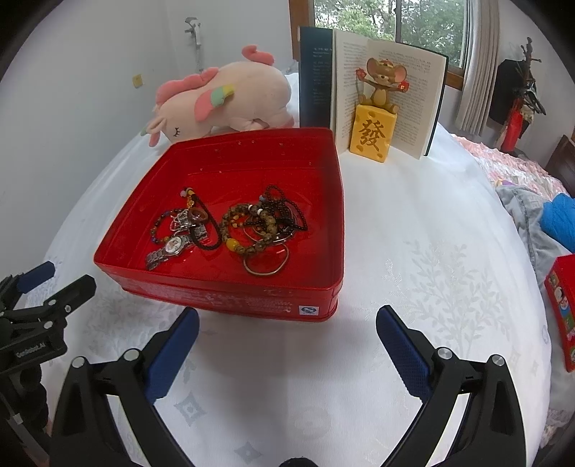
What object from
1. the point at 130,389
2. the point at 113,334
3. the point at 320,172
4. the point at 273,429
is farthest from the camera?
the point at 320,172

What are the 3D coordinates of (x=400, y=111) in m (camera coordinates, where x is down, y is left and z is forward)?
(-0.233, -0.197, 0.295)

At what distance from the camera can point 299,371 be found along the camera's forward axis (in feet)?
0.532

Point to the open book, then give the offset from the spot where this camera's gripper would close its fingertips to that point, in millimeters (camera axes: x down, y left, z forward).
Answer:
(392, 97), offset (-289, -179, 155)

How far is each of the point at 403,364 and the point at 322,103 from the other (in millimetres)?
366

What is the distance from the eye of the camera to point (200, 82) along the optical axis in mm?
312

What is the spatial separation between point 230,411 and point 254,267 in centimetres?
14.4

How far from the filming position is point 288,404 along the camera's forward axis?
0.476 ft

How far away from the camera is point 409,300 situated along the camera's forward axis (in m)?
0.187

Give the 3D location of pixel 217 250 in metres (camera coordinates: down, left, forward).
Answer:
(0.006, 0.079, 0.245)

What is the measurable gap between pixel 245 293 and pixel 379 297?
0.125 m

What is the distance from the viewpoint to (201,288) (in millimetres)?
156

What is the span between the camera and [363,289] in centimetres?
20.0

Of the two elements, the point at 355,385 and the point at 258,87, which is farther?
the point at 258,87

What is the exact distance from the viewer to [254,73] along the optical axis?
0.316 metres

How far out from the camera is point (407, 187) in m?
0.285

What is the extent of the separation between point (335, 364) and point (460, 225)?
246mm

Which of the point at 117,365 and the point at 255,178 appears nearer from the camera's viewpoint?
the point at 117,365
